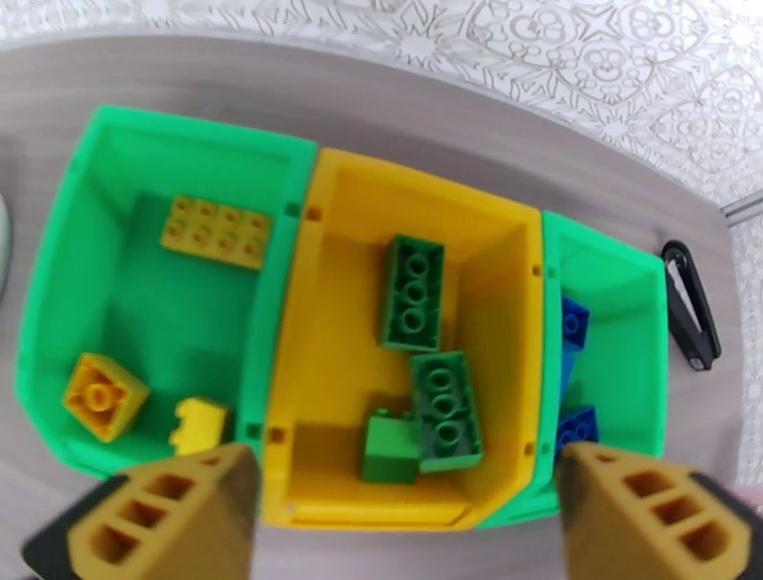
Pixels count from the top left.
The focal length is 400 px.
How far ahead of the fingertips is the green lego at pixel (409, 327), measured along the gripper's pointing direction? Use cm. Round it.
13 cm.
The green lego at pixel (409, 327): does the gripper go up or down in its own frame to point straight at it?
Down.
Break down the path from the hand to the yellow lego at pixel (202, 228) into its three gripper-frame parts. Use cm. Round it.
Left: 11 cm, up: 1 cm and forward: 14 cm.
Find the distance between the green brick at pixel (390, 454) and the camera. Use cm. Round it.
20 cm.
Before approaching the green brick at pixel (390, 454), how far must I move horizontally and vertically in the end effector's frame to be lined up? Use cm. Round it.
Left: 1 cm and down: 9 cm.
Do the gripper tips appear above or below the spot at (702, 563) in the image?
Above.
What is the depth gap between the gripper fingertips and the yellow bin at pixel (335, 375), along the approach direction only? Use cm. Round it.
11 cm.
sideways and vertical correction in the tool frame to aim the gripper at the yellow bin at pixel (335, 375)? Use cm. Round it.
Left: 4 cm and down: 7 cm.
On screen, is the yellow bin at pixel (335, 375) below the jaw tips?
No.
